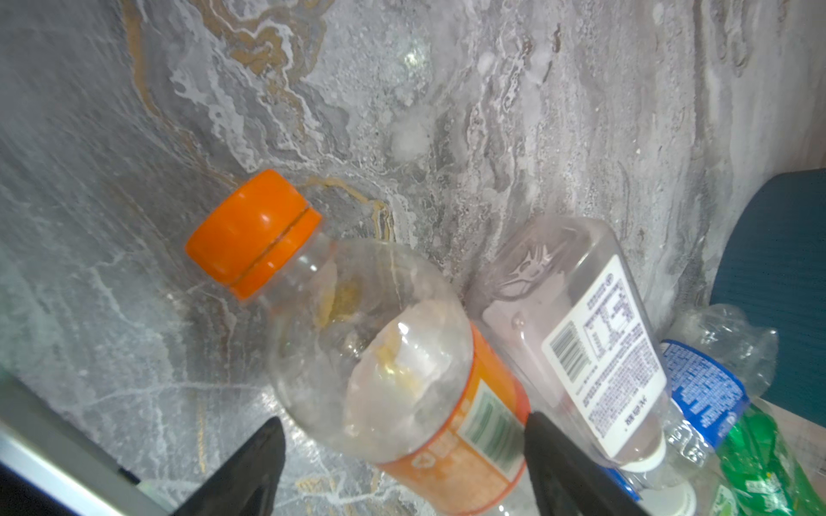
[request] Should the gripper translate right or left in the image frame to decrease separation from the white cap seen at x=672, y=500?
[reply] right
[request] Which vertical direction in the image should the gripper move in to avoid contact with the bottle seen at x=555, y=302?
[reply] down
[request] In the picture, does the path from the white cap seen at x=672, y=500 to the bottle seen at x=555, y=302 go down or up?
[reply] up
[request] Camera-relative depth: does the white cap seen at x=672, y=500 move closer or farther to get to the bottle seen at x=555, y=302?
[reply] closer
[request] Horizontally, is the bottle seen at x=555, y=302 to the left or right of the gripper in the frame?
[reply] right
